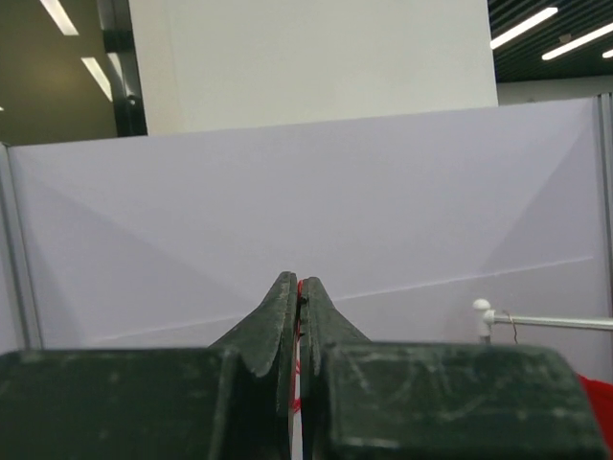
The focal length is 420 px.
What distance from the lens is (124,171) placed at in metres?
0.721

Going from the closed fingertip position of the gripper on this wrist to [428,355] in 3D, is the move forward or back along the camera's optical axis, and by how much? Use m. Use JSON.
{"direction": "back", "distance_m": 0.115}

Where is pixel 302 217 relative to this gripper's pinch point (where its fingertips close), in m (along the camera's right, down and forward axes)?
(-0.005, -0.043, 0.645)

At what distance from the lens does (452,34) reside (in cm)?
104.0

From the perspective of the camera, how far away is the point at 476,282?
2.900 ft

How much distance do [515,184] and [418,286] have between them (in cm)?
30.8

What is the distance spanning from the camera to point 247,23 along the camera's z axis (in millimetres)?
936

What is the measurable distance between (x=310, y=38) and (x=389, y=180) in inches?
16.00

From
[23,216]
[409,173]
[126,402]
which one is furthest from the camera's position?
[409,173]

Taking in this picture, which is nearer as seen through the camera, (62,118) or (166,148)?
(166,148)

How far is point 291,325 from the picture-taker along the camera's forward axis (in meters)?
0.097

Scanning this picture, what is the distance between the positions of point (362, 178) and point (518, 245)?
0.386 m

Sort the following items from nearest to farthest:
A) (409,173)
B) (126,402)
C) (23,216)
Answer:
(126,402)
(23,216)
(409,173)

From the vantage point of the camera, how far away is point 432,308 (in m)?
0.866

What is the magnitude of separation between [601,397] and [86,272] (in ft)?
2.865

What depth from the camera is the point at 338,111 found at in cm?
99.1

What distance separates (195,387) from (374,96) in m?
1.045

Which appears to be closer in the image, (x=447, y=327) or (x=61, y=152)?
(x=61, y=152)

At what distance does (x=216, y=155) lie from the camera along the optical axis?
0.753 m

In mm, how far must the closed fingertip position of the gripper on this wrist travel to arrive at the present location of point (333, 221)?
662

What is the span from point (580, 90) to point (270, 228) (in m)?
5.203

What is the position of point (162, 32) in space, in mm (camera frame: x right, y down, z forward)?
(-317, -434, 903)

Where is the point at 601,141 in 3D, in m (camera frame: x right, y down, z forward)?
(0.665, -0.200, 0.928)

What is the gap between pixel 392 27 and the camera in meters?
1.006

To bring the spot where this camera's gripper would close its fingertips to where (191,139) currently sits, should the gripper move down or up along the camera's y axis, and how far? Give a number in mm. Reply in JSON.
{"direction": "up", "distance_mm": 181}

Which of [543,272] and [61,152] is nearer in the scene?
[61,152]

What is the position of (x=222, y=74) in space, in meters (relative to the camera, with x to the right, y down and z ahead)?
(-0.189, -0.351, 0.931)
